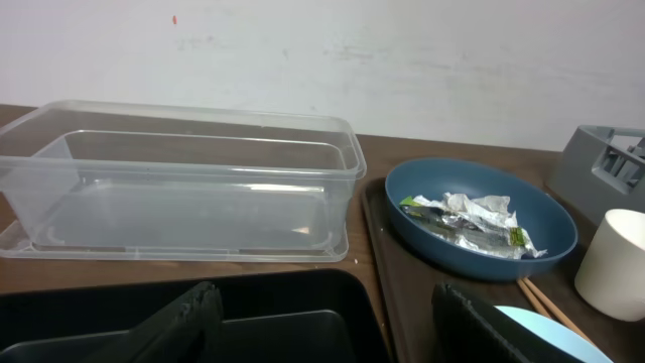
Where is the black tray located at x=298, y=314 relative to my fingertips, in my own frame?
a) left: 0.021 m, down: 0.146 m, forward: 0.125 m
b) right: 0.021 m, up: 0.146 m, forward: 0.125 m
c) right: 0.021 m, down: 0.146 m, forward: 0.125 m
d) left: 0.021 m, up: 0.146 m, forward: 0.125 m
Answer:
a
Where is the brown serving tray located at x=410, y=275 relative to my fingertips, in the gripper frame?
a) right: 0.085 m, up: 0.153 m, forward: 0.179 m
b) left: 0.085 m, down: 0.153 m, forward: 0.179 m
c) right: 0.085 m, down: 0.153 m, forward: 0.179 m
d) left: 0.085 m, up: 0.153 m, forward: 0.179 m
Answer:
c
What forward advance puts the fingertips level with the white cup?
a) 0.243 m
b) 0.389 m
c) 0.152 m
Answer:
c
